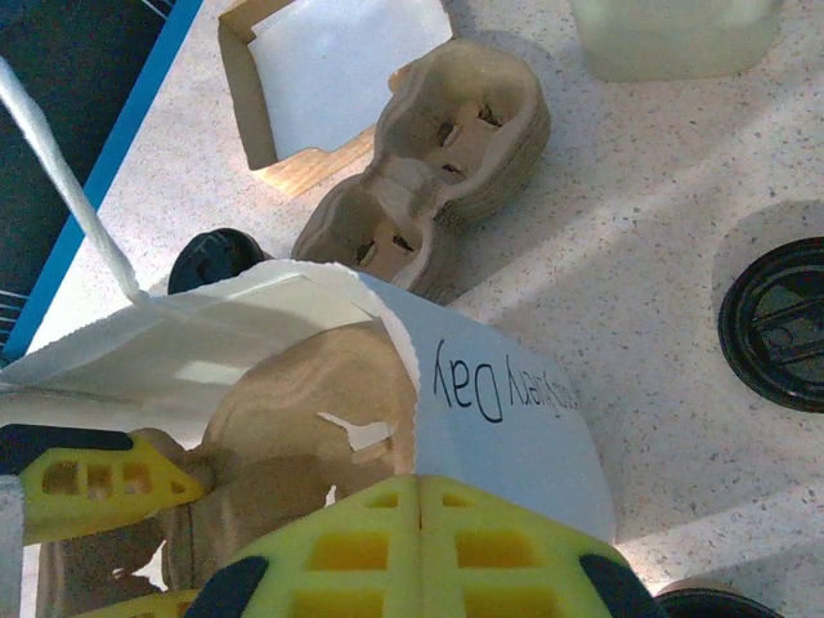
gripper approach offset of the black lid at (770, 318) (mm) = 178
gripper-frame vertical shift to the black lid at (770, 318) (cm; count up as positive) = -5.1
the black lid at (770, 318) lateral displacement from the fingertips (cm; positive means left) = -19.4
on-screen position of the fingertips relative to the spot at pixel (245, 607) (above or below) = above
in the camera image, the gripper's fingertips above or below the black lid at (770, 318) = below
